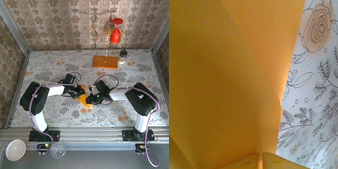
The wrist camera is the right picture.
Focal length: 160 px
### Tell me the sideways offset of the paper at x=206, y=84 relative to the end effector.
Left 21 millimeters.

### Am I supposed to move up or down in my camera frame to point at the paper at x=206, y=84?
Up.

